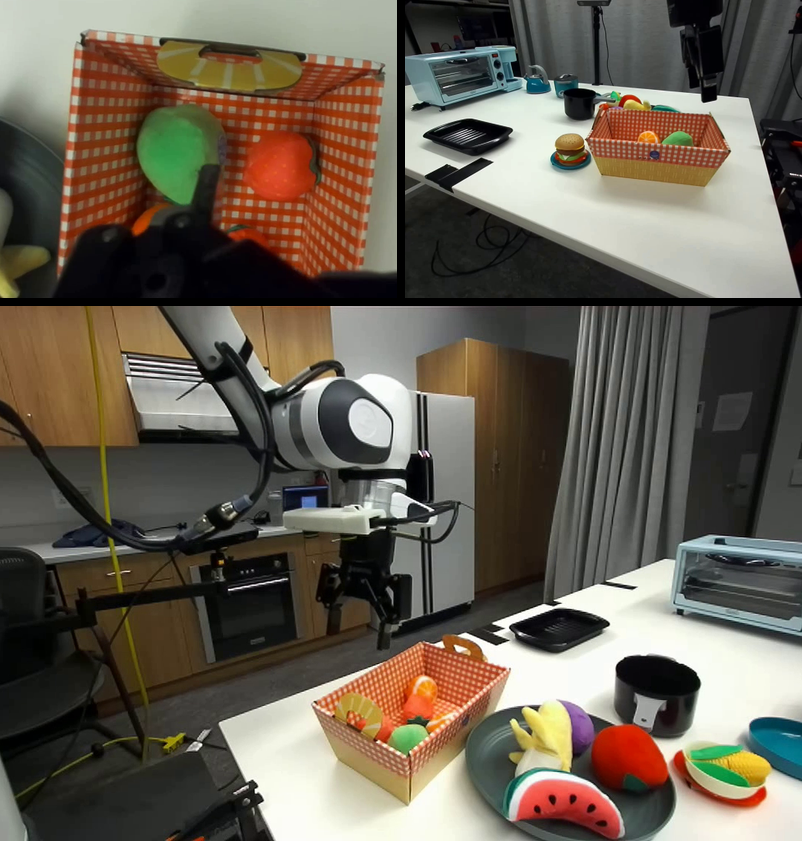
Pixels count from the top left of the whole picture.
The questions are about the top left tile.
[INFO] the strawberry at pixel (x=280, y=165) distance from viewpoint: 29 cm.
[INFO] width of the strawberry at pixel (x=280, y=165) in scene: 5 cm.
